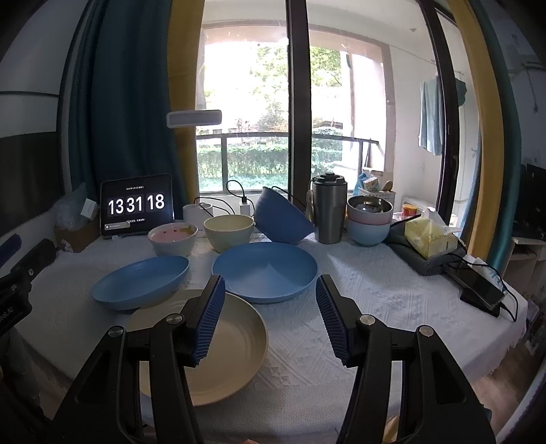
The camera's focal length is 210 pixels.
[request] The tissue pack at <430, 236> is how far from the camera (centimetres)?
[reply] 36 cm
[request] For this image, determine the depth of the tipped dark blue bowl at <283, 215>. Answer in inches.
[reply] 17 in
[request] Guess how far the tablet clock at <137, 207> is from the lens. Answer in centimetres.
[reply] 54 cm
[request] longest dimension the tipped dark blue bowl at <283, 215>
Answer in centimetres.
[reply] 13 cm
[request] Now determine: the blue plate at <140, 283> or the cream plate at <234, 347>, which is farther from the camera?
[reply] The blue plate
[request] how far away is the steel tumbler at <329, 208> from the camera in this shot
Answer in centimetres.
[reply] 48 cm
